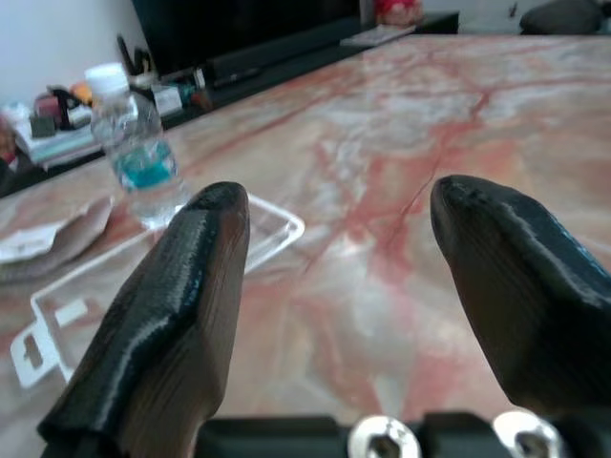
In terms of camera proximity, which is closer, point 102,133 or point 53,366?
point 53,366

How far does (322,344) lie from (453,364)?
6.7 centimetres

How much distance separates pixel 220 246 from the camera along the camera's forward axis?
68mm

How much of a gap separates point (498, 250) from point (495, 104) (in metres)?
0.435

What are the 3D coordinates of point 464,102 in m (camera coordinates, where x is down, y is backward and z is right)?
(-0.146, -0.457, 0.191)

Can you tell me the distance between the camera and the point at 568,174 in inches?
11.84

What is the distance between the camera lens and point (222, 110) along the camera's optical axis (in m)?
0.611

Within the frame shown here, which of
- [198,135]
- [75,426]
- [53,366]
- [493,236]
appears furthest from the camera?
[198,135]

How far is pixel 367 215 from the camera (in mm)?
302

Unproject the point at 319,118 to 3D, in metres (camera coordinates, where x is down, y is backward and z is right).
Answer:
(-0.137, -0.496, 0.020)

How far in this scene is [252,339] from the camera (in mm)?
223

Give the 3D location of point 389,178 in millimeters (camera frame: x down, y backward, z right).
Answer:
(-41, -341, 75)

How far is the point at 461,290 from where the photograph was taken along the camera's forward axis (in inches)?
3.45

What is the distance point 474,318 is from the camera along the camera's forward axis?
0.266ft

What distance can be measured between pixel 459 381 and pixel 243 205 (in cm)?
14.8

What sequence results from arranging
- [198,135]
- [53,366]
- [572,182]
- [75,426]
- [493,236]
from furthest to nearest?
1. [198,135]
2. [572,182]
3. [53,366]
4. [493,236]
5. [75,426]

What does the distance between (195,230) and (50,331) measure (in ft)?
0.827

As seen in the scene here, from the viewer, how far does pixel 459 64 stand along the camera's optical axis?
0.584 m

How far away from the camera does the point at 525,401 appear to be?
0.068 meters

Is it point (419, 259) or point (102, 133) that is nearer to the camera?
point (419, 259)

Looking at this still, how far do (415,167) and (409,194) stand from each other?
0.153 feet

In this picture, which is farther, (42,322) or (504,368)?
(42,322)
